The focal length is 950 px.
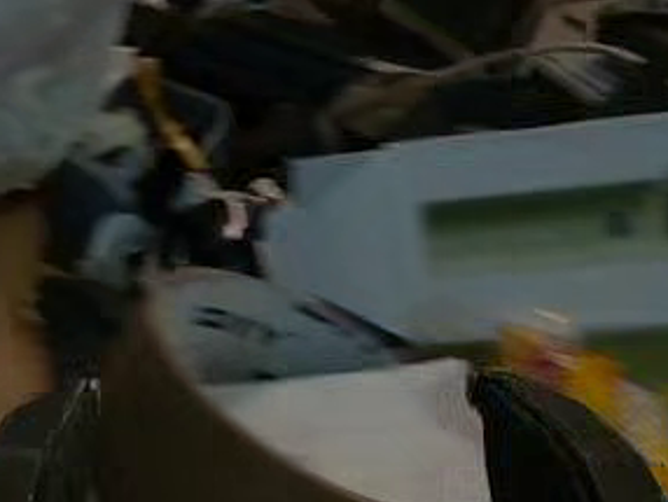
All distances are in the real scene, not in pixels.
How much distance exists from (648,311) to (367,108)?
111 millimetres

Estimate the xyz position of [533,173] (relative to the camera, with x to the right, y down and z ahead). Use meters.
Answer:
(0.053, -0.021, 0.265)

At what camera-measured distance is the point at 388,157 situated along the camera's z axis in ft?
0.878

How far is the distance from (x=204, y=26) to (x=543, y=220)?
156 mm

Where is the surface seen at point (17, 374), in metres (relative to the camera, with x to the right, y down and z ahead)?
(-0.064, 0.025, 0.186)

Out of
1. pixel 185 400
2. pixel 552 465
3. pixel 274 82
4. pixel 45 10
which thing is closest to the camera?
pixel 552 465

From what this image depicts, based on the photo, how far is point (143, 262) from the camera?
277 millimetres

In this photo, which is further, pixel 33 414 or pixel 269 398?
pixel 269 398

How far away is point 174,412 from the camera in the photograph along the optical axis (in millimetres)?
173

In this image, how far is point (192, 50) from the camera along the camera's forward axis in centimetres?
35.8

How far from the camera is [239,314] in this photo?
0.780ft

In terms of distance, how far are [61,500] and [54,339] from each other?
128 millimetres

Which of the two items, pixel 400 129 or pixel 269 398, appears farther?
pixel 400 129

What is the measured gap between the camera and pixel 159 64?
363mm

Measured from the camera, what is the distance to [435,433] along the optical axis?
209 millimetres

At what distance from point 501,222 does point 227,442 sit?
0.122 meters

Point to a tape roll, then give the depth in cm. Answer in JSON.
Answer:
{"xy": [260, 491], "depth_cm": 16.7}

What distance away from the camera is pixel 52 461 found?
0.292ft
